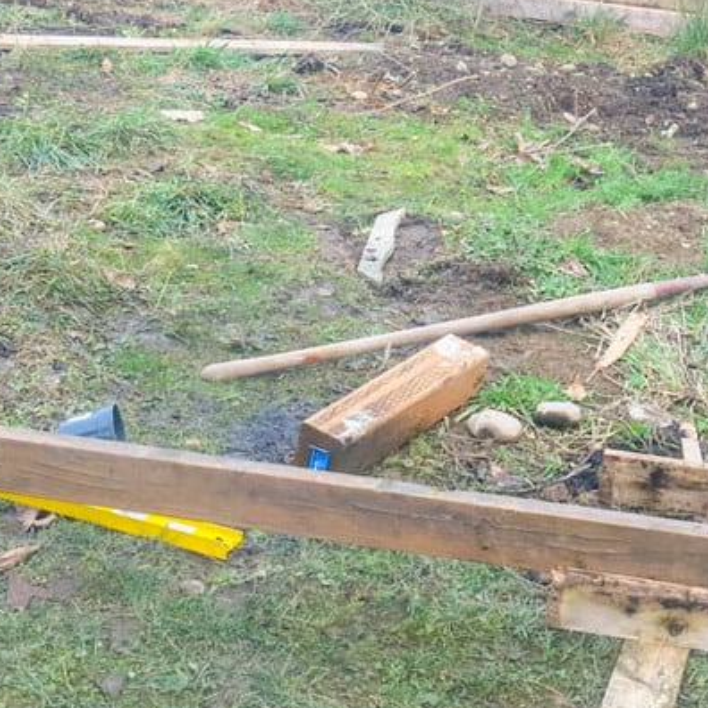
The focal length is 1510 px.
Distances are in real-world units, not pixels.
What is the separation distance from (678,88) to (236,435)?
3896 mm

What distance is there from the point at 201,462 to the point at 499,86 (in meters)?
4.48

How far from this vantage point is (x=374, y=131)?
6.39m

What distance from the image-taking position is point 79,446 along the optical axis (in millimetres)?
2922

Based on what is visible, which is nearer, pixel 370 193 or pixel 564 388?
pixel 564 388

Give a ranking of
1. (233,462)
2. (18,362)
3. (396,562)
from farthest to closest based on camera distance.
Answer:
(18,362) > (396,562) > (233,462)

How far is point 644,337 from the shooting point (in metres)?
4.57

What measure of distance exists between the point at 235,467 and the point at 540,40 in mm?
5491

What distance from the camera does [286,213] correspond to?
5439mm

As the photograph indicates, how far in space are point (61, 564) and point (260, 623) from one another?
1.57 feet

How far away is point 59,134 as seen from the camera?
5.86 m

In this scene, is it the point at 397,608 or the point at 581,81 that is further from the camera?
the point at 581,81

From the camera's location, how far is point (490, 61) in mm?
7451

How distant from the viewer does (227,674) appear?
3017 mm

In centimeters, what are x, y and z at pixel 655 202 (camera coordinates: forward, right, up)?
(576, 116, 58)

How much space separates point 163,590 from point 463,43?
4983 mm

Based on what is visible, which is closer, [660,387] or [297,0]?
[660,387]

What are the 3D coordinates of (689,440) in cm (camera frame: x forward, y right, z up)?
(389, 86, -22)

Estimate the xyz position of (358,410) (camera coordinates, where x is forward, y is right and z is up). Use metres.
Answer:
(3.73, 0.01, -0.13)

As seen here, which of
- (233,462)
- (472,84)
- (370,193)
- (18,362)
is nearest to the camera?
(233,462)

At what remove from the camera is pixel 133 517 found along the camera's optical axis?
11.3 ft

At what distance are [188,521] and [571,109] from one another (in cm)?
398

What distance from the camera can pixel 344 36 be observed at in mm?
7669
